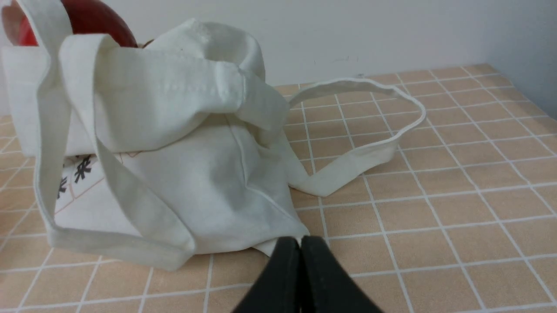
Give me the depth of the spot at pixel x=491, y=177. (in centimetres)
38.4 cm.
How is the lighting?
Soft and fairly even.
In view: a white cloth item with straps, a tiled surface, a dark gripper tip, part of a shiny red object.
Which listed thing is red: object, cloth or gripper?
Object
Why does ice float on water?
Ice floats because water expands as it freezes, making ice less dense than liquid water.
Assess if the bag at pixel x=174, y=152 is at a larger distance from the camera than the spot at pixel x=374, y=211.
No.
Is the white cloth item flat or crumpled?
The white cloth item is crumpled and folded over itself.
